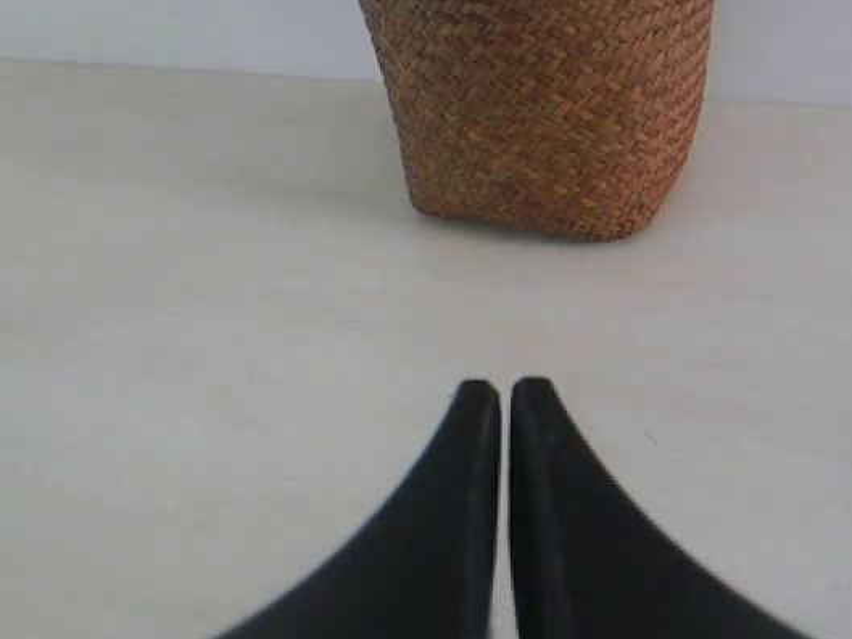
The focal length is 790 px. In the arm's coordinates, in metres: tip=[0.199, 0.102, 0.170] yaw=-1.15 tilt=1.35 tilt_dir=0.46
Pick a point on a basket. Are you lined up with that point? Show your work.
Basket: at (541, 63)
Going straight down, the gripper lands: below the image
Gap right in the image ≈ 0.007 m
Gap up in the image ≈ 0.300 m
Image right, in the arm's axes = (cos(yaw), sin(yaw)) = (cos(-1.15), sin(-1.15)) = (0.408, -0.913)
Image up, in the arm's axes = (-sin(yaw), cos(yaw)) = (0.913, 0.408)
Move = gap right * image right + gap up * image up = 0.007 * (0.408, -0.913) + 0.300 * (0.913, 0.408) = (0.277, 0.116) m
New position = tip + move = (0.199, 0.102) + (0.277, 0.116) = (0.476, 0.218) m
Length of the move = sqrt(0.277^2 + 0.116^2) = 0.300 m
Lined up (within 0.02 m)? 0.300 >= 0.02, so no
